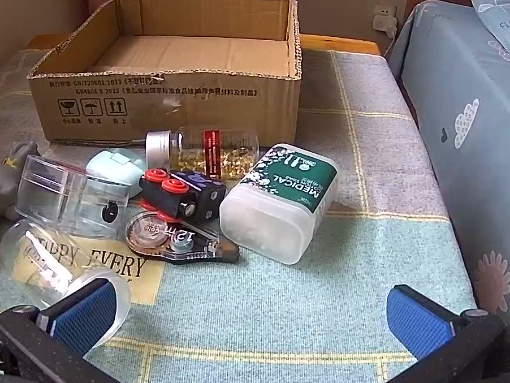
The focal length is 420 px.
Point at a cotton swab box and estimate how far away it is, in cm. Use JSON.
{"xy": [279, 205], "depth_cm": 28.4}
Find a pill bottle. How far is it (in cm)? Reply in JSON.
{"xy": [205, 148], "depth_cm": 33.5}
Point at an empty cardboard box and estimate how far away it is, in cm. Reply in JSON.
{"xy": [165, 83], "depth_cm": 34.6}
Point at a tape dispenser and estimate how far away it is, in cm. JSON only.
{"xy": [180, 239], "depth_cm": 30.1}
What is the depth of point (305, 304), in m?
0.278
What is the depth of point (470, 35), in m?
0.979
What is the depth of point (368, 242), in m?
0.317
